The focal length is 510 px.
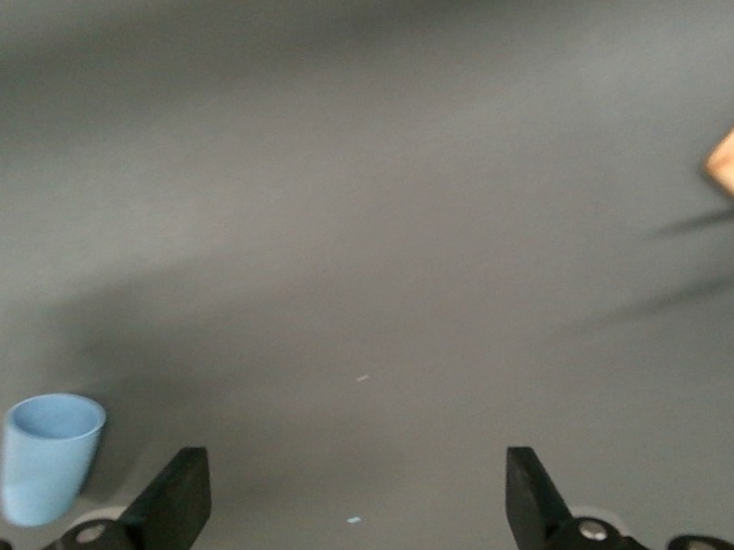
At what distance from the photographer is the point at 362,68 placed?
18.42 inches

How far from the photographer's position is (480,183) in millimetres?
470

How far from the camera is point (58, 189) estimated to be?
49.5 centimetres

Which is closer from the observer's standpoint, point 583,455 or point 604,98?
point 604,98

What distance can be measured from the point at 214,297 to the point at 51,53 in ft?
0.898

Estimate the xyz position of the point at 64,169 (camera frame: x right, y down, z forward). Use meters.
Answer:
(-0.290, -0.101, 0.493)

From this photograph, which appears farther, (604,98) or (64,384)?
(64,384)

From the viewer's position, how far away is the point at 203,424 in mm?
508

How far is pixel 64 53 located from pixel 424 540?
1.925 feet

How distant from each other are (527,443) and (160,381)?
0.368m

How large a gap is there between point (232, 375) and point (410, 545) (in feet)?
0.820

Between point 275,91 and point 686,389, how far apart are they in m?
0.482

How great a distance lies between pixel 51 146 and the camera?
492mm

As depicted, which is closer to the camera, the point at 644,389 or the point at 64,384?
the point at 644,389

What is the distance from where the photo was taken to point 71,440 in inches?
18.31

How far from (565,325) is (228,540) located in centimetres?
40.4

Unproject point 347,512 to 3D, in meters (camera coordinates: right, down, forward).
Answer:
(-0.019, 0.241, 0.507)

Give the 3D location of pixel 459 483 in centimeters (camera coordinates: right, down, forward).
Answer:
(9.2, 20.8, 49.7)

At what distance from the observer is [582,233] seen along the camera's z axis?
1.535ft

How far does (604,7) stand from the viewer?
449mm

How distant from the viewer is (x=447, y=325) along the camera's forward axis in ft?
1.588
